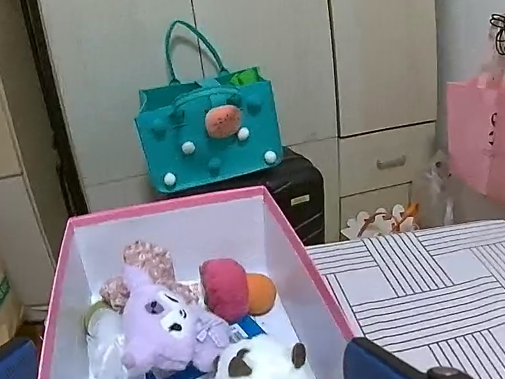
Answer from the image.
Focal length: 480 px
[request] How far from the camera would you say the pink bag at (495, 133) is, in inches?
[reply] 36
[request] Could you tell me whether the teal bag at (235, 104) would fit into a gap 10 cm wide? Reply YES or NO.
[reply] NO
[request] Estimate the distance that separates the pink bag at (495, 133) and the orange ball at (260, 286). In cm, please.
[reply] 82
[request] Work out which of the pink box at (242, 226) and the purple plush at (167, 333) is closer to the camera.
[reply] purple plush
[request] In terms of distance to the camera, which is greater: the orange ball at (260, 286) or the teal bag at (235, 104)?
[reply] teal bag
